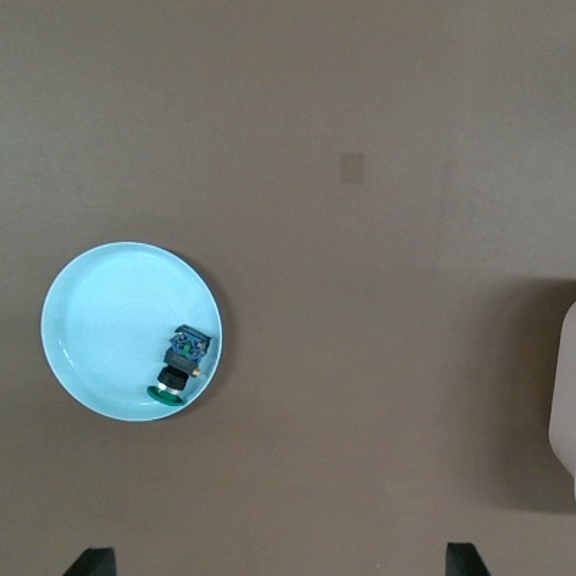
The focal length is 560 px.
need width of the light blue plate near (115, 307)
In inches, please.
Roughly 7.2 in
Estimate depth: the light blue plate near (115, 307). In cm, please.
Roughly 57.9 cm
